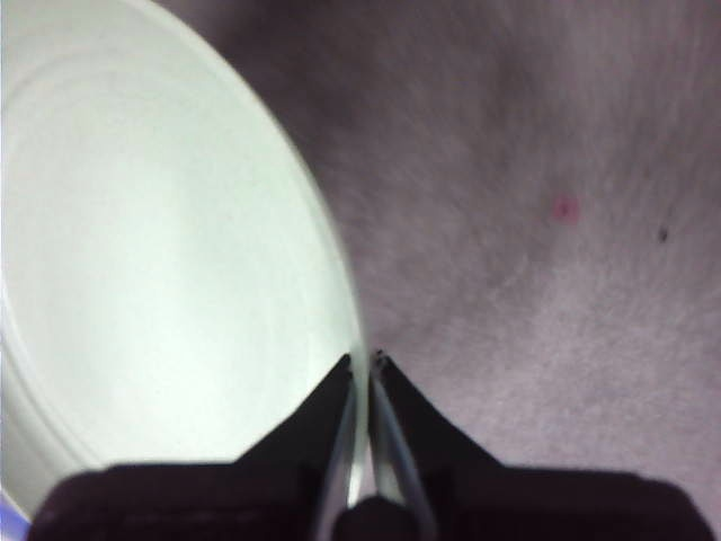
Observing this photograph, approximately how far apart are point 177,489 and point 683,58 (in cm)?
22.0

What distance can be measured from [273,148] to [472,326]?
0.126m

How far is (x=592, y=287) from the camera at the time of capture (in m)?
0.210

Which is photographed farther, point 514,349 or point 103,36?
point 514,349

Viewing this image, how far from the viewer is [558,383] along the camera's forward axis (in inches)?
8.58

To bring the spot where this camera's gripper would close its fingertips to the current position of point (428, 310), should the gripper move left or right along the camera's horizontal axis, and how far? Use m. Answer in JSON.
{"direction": "right", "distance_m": 0.026}

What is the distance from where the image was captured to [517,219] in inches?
8.52

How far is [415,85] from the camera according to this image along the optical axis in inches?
8.82

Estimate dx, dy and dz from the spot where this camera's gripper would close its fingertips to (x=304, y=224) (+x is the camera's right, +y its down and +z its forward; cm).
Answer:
(-2.0, -4.2, 2.4)

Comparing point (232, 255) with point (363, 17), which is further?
point (363, 17)

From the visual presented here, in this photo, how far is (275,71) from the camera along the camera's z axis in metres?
0.245

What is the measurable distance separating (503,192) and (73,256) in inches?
6.59

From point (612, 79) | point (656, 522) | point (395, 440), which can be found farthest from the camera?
point (612, 79)

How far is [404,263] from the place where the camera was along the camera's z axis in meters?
0.234

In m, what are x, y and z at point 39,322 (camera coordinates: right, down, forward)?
(-0.124, 0.020, 0.192)

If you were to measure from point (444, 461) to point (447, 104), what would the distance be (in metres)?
0.174

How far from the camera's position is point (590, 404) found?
0.215 m

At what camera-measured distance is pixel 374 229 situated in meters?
0.237

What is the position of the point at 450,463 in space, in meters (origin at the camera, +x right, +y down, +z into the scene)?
(0.013, 0.031, 0.081)

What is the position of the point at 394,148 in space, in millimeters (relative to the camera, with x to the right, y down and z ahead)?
(11, -55, 230)

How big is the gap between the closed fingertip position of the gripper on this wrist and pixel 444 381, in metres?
0.118

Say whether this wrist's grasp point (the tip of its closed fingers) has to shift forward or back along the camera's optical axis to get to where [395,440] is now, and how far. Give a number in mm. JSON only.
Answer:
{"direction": "back", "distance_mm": 34}

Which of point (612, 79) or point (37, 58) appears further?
point (612, 79)

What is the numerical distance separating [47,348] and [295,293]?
0.111 metres

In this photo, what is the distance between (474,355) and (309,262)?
11.0 cm

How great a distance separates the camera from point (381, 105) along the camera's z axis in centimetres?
23.0

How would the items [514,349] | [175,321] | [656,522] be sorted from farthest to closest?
1. [514,349]
2. [175,321]
3. [656,522]
